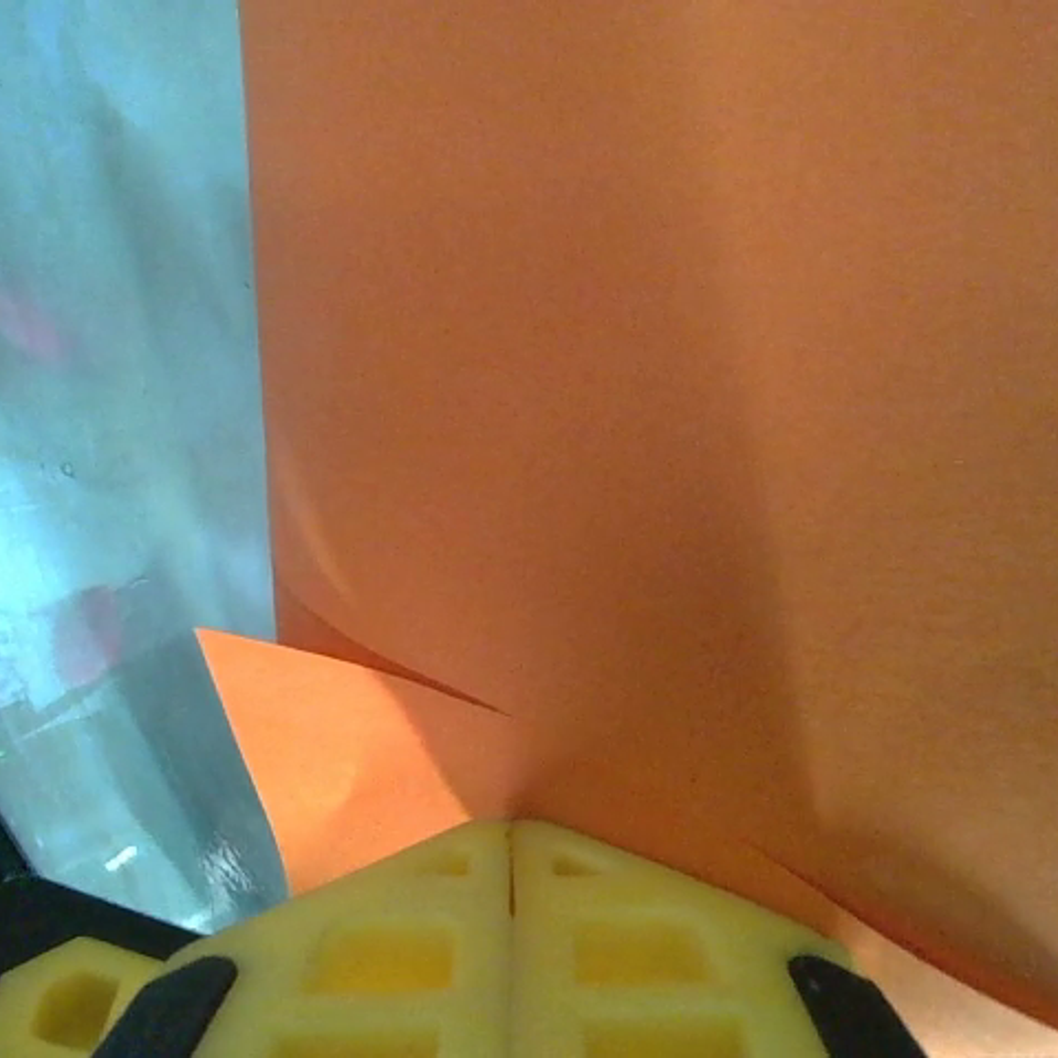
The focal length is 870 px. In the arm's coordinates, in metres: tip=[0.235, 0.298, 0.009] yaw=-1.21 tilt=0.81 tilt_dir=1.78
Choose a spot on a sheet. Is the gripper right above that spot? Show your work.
Sheet: pixel (724, 441)
Spot straight below the gripper: (521, 859)
Gap right in the picture ≈ 0.021 m
Gap up in the picture ≈ 0.050 m
Picture right, in the arm's axes = (cos(yaw), sin(yaw)) = (cos(-1.21), sin(-1.21)) = (0.353, -0.936)
Picture up, in the arm's axes = (-sin(yaw), cos(yaw)) = (0.936, 0.353)
Move = gap right · picture right + gap up · picture up = 0.021 · (0.353, -0.936) + 0.050 · (0.936, 0.353) = (0.054, -0.002) m
Goal = tip + move = (0.235, 0.298) + (0.054, -0.002) = (0.289, 0.296) m
Distance to move = √(0.054² + (-0.002)²) = 0.054 m
Lined up (within 0.02 m)? 0.054 ≥ 0.02, so no
